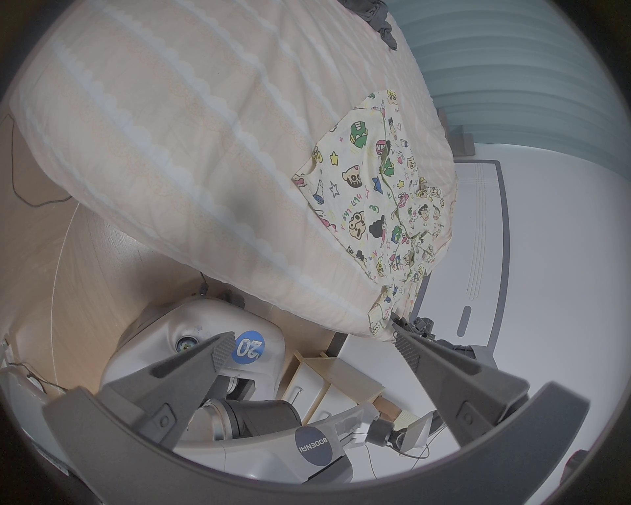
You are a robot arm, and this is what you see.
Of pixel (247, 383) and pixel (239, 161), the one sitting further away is pixel (247, 383).
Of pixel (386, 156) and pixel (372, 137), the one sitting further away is pixel (386, 156).
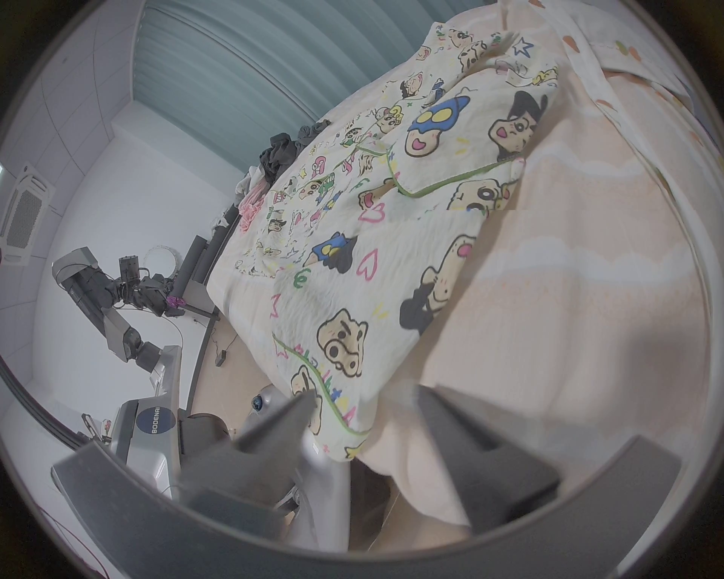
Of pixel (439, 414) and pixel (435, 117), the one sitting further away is pixel (435, 117).
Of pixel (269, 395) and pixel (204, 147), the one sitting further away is pixel (204, 147).
